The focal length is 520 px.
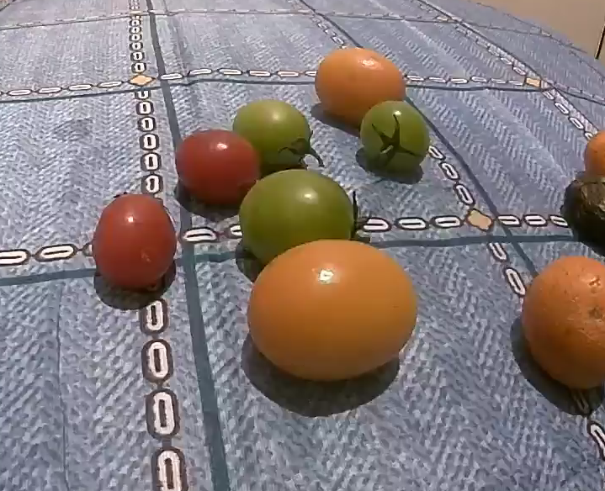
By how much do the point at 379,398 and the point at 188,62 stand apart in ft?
0.716

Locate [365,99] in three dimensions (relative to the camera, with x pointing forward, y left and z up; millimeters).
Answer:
(229, -30, 67)

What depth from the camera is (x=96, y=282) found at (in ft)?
0.486

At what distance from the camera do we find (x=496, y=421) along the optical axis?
0.134 meters

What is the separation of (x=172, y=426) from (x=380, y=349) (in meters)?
0.054

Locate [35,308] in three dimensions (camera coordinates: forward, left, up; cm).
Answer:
(13.7, 7.8, -1.6)

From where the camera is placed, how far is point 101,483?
0.102 m

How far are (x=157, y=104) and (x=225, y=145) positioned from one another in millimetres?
84

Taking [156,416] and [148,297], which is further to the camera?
[148,297]

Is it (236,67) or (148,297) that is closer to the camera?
(148,297)

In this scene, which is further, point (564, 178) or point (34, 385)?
point (564, 178)

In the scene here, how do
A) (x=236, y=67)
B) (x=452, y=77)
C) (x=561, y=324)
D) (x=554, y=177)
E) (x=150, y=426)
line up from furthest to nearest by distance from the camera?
1. (x=452, y=77)
2. (x=236, y=67)
3. (x=554, y=177)
4. (x=561, y=324)
5. (x=150, y=426)

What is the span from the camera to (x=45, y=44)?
0.289 m

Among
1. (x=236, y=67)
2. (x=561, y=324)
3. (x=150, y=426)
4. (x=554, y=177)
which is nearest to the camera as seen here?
(x=150, y=426)

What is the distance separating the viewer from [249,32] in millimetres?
326

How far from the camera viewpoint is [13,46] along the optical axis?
28.5 cm

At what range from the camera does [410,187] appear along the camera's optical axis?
21.2 cm

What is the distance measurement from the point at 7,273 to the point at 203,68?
17.0 cm

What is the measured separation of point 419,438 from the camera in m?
0.126

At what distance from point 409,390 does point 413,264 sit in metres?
0.052

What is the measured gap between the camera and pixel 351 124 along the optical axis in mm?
241

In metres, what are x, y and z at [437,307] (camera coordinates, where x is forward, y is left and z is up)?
(0.163, -0.044, -0.018)

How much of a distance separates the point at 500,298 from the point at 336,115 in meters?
0.119
